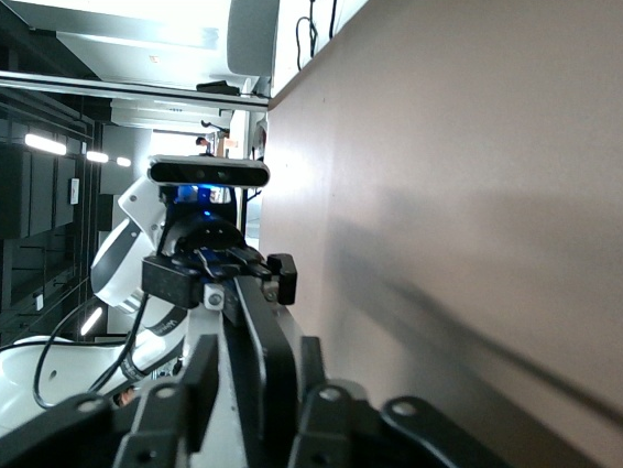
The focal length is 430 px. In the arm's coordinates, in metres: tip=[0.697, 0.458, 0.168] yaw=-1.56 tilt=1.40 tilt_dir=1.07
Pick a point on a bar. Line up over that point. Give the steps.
Bar: pixel (264, 325)
Spot straight below the gripper: (259, 360)
Error right in the picture ~ 0.011 m
Error up in the picture ~ 0.012 m
Picture right, in the arm's axes = (cos(yaw), sin(yaw)) = (cos(-1.56), sin(-1.56)) = (0.011, -1.000)
Picture up, in the arm's axes = (-sin(yaw), cos(yaw)) = (1.000, 0.011)
Move = error right * picture right + error up * picture up = 0.011 * (0.011, -1.000) + 0.012 * (1.000, 0.011) = (0.012, -0.011) m
Target = tip + move = (0.697, 0.458) + (0.012, -0.011) = (0.709, 0.447) m
Distance to move = sqrt(0.012**2 + (-0.011)**2) = 0.016 m
Lined up to begin with (within 0.02 m)? 0.016 < 0.02, so yes
